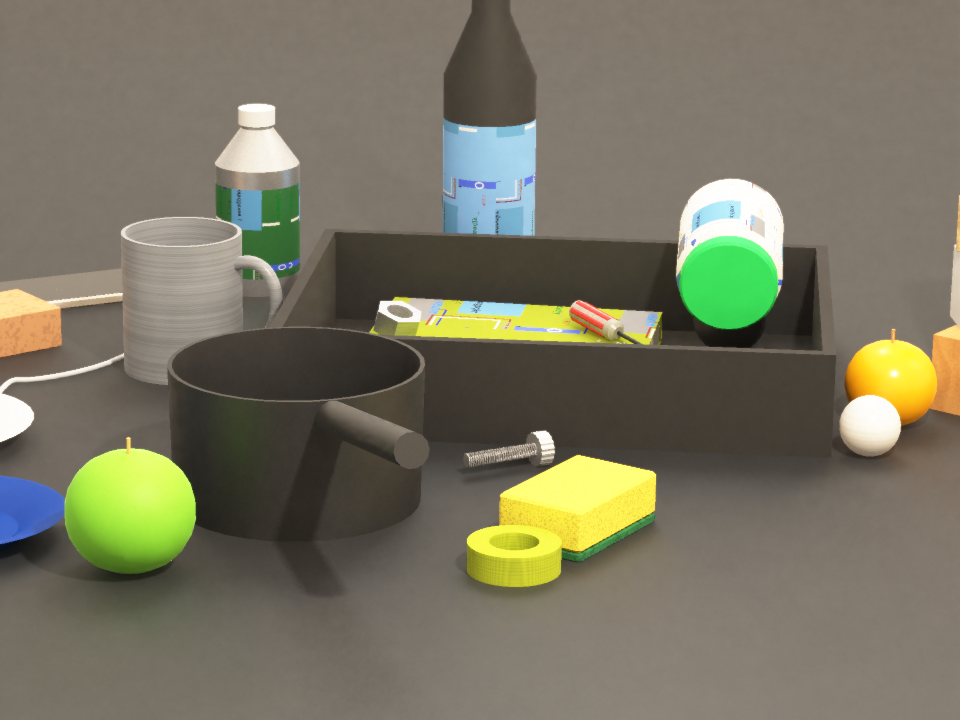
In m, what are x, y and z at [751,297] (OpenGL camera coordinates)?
(0.201, 0.046, -2.196)

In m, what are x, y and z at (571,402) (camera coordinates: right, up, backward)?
(0.064, -0.030, -2.085)

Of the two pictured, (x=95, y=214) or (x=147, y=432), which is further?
(x=95, y=214)

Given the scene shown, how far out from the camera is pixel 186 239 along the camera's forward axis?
7.482ft

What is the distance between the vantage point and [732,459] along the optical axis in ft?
6.800

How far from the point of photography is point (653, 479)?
6.357 feet

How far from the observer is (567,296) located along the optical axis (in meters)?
2.365

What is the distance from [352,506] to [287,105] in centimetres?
132.6

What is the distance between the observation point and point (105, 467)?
1824mm

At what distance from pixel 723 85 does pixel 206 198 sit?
759 millimetres

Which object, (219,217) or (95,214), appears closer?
(219,217)

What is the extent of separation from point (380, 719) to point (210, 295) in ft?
2.090

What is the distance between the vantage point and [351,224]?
8.831 feet

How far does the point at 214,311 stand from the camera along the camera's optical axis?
2.216 metres

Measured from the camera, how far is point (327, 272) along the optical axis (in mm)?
2331

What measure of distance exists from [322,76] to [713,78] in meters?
0.440

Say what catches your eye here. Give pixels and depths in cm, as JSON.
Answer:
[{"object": "bolt", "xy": [531, 450], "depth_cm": 204.6}]

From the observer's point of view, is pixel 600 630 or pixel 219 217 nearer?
pixel 600 630
